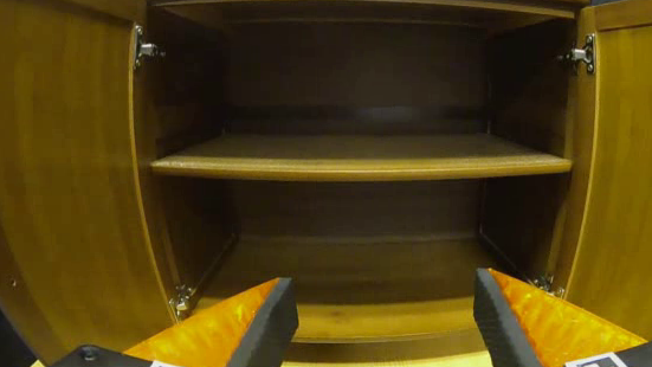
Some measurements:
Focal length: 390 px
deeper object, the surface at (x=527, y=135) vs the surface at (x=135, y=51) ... The surface at (x=527, y=135)
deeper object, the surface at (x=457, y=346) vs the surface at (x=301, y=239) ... The surface at (x=301, y=239)
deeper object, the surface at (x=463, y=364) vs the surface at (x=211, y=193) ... The surface at (x=211, y=193)
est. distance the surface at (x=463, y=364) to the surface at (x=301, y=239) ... 51.5 cm
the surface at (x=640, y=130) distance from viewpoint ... 31.2 cm
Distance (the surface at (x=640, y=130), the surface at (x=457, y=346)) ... 52.6 cm
